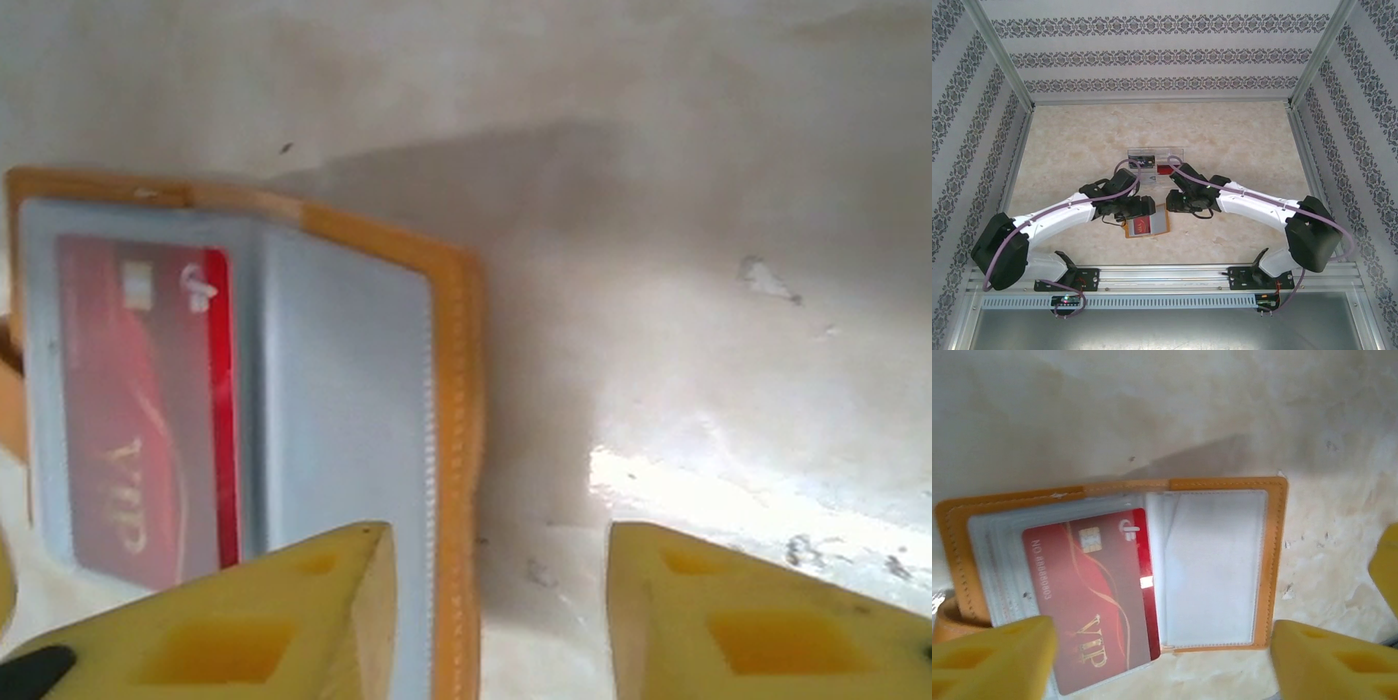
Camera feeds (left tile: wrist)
Input: Looking down from my wrist, is the red card at (147, 401) off to my left? Return a boolean.
Output: true
Input: Question for the scene: gripper goes 6 centimetres ahead in its facing direction — is the red card at (147, 401) still beyond it? Return a boolean.
Output: true
